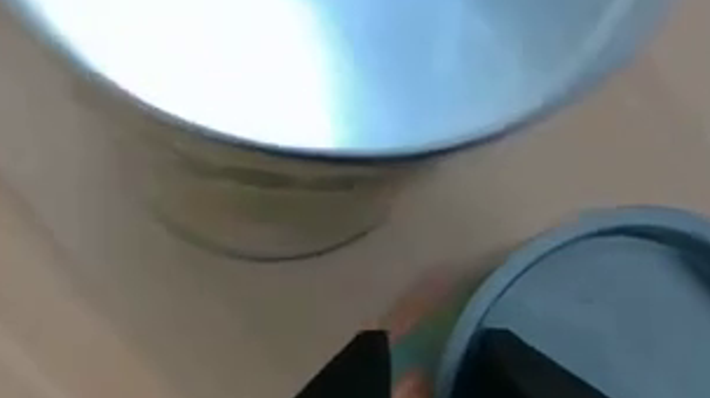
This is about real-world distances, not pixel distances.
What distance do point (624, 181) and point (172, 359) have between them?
0.115m

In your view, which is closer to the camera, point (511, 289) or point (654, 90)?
point (511, 289)

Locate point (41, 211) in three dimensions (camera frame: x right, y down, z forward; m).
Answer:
(-0.078, 0.003, 0.190)

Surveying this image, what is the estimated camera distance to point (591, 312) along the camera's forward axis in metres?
0.103

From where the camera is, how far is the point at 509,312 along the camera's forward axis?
0.329ft

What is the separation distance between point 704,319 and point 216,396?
121 millimetres

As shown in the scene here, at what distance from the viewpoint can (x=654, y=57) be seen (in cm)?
16.9

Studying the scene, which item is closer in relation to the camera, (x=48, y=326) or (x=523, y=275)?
(x=523, y=275)

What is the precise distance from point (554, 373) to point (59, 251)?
14.0cm

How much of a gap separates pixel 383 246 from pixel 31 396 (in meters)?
0.095

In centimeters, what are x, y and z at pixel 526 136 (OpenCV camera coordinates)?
(3.6, -1.3, 16.1)

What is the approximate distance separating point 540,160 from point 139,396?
4.35 inches

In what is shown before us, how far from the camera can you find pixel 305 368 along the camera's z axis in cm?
19.1

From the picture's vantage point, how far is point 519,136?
16.1 centimetres

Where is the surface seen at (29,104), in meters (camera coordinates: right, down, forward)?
(-0.072, -0.021, 0.172)

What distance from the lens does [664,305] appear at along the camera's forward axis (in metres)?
0.105

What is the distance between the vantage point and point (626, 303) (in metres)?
0.104

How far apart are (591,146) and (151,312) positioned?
4.40 inches

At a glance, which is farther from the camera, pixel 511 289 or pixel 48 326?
pixel 48 326

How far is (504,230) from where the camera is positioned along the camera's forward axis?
15.7cm

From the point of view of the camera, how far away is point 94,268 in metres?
0.189
